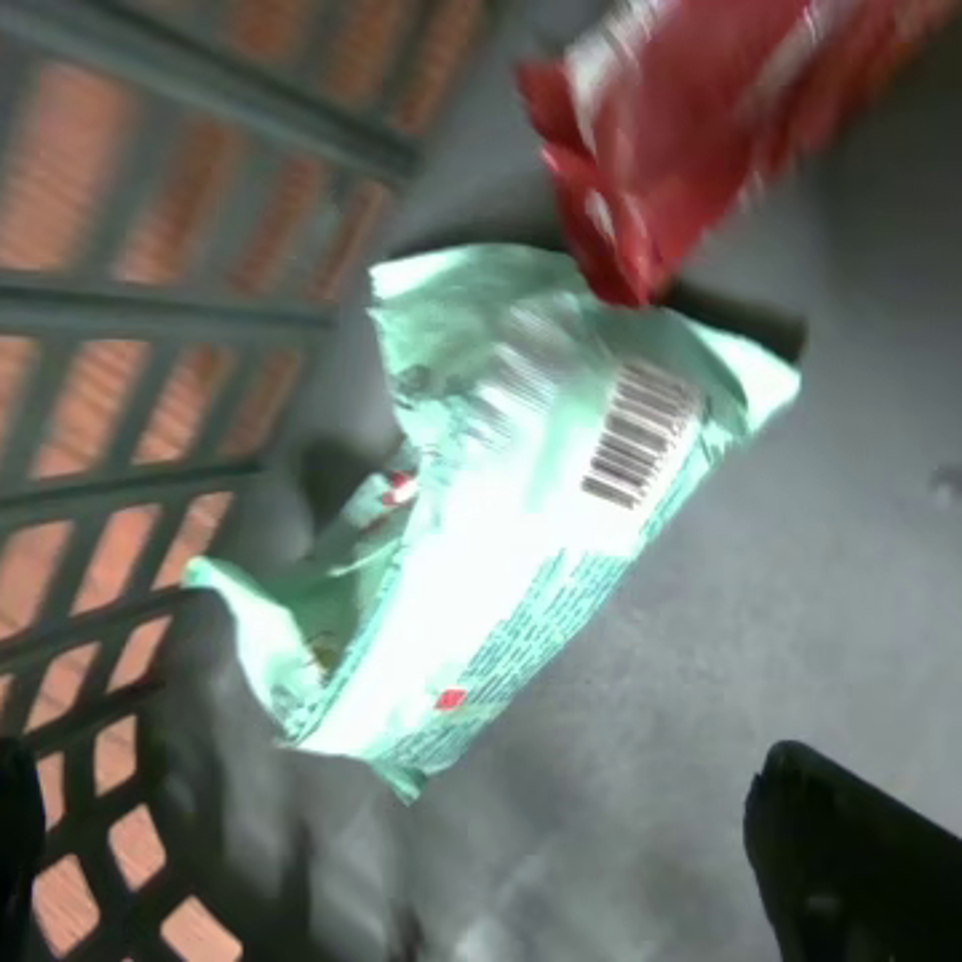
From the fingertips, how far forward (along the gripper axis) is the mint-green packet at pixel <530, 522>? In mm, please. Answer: 57 mm
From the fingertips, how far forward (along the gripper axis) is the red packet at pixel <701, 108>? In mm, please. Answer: 86 mm
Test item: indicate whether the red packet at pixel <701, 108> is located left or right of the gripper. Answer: Right
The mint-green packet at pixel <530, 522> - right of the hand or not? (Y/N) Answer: Y
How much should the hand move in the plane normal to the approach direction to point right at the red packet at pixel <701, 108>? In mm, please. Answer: 53 mm to the right, 65 mm up
